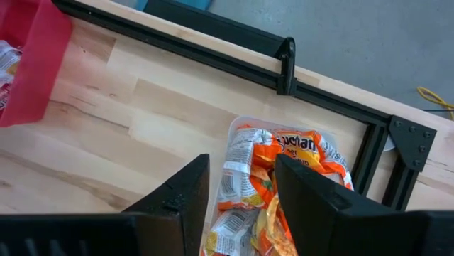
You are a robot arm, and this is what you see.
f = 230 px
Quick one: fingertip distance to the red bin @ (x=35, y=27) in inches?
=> Around 13.5 in, I'd say.
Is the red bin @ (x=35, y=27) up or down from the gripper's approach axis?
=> The gripper should go up.
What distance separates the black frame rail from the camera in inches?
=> It's roughly 12.1 in from the lens.
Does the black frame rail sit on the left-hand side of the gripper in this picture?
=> no
